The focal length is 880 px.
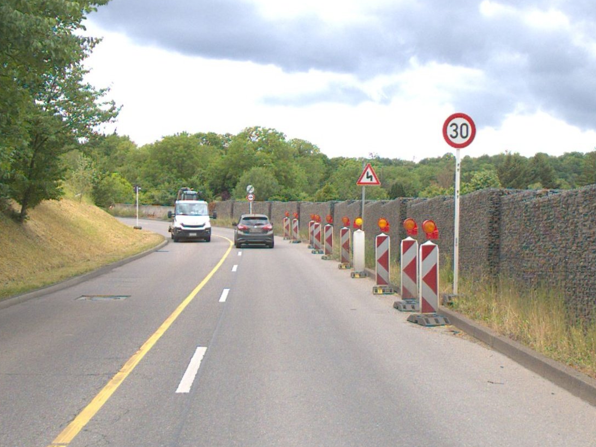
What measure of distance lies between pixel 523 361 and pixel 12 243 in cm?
1744

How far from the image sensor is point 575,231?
11.5 meters

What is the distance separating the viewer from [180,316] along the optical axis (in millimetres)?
14356

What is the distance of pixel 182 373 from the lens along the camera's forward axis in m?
9.12

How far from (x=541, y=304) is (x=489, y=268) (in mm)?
4556

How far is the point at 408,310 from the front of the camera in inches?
606

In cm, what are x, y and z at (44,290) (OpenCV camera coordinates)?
(-521, 131, 1808)

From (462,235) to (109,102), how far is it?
612 inches

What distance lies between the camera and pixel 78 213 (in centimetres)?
4192

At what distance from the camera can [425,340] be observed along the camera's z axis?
38.6ft

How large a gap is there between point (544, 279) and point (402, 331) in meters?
2.21

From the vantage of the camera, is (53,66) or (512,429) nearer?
(512,429)

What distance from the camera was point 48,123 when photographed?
25.4m

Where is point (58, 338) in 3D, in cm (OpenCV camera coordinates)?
(-318, 145, 1165)

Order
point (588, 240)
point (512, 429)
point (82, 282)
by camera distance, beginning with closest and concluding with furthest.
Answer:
1. point (512, 429)
2. point (588, 240)
3. point (82, 282)

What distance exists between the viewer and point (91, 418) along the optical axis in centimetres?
697

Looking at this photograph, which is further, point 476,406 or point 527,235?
point 527,235

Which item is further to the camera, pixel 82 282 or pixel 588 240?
pixel 82 282

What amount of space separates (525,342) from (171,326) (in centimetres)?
522

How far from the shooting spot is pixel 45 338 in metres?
11.6

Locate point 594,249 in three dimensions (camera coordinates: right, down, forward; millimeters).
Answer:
(3662, 310, 10948)

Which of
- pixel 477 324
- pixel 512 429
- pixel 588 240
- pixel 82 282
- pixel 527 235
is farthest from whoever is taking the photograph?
pixel 82 282

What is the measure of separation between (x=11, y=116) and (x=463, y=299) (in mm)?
8409
